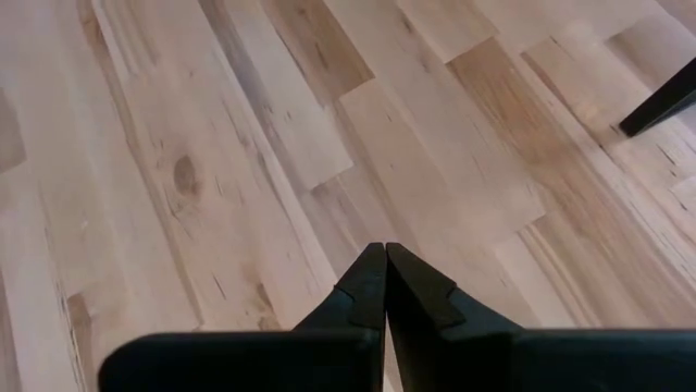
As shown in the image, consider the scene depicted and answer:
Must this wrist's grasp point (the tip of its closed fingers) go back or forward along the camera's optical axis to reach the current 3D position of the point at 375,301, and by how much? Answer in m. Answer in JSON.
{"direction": "back", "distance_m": 0.041}

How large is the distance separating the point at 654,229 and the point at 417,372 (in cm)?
19.6

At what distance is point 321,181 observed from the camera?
0.233 meters

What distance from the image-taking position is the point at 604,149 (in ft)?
0.683

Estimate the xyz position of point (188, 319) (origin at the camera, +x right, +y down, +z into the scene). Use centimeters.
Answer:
(-10.6, 7.9, 22.3)

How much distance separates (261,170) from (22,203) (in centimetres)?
19.7

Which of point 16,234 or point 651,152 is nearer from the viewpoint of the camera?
point 651,152

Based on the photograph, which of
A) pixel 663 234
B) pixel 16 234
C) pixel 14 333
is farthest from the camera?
pixel 16 234

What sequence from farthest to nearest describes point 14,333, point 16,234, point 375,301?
point 16,234 > point 14,333 > point 375,301

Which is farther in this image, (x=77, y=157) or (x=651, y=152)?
(x=77, y=157)

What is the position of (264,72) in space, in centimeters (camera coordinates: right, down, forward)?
(-6.8, -9.3, 26.4)

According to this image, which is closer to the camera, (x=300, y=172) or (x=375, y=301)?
(x=375, y=301)

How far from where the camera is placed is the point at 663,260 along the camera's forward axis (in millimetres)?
188

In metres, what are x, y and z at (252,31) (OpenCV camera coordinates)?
(-0.081, -0.130, 0.277)

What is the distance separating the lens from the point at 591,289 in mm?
190

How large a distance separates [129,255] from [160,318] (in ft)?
0.168

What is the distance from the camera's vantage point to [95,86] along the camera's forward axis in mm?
290

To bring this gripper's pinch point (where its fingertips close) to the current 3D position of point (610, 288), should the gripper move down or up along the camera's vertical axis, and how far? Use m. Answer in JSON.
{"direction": "down", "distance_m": 0.031}

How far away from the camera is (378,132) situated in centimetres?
23.6

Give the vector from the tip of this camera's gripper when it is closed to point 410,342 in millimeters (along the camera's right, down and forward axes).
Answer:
(1, 13, -35)

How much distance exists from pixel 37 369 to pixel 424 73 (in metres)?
0.326

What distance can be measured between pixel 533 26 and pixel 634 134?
0.312 ft

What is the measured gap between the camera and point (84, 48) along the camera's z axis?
0.304m

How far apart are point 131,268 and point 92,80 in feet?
0.555

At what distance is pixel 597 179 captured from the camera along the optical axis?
20.4cm

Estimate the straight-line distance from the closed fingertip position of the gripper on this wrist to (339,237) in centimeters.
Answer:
11.4

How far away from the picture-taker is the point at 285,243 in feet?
0.743
